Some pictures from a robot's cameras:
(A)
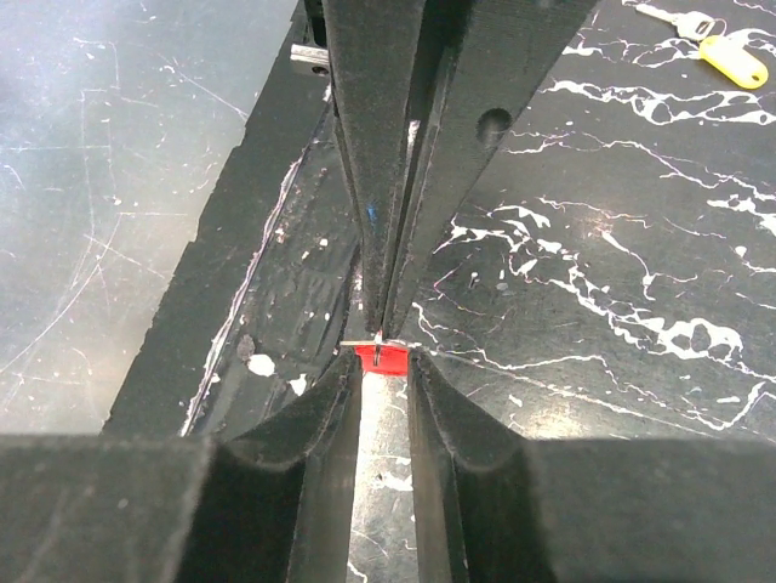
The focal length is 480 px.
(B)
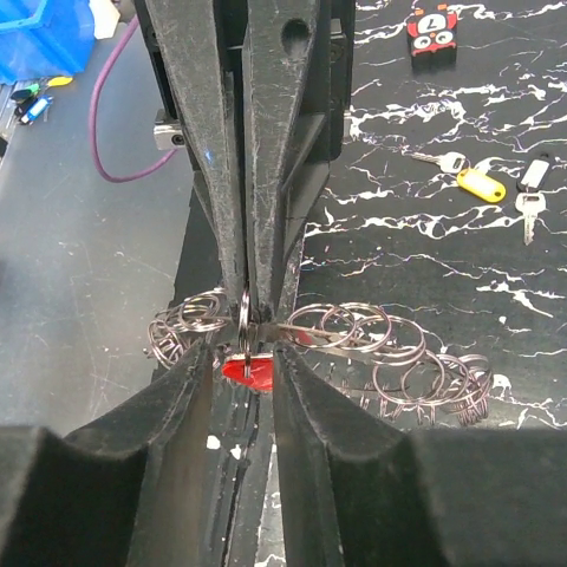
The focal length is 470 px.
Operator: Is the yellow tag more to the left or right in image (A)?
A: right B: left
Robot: A
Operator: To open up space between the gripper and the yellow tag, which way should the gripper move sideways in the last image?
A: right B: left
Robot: B
